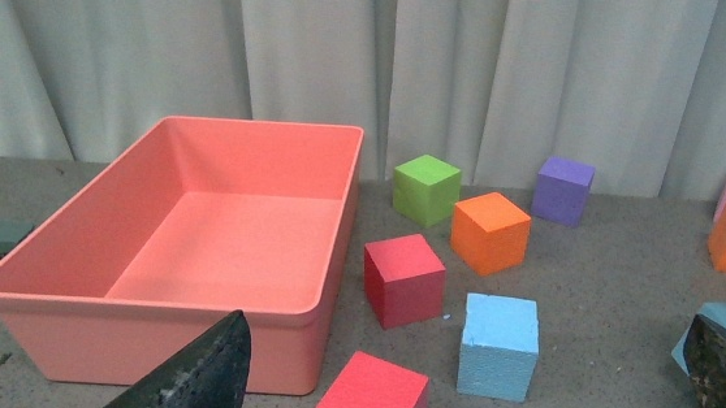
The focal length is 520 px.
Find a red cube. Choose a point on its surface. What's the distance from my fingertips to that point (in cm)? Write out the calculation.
Where the fingertips would meet: at (461, 345), depth: about 10.2 cm
Red cube: at (403, 270), depth: about 47.0 cm
Ahead = object depth - fingertip depth = 47.0 - 10.2 = 36.8 cm
Right of the fingertips: about -1.9 cm
Down from the fingertips: about 1.0 cm
Straight-line distance = sqrt(ahead^2 + right^2 + down^2) = sqrt(36.8^2 + (-1.9)^2 + 1.0^2) = 36.9 cm
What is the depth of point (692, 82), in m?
0.658
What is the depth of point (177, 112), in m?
0.696
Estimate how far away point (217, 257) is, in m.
0.574
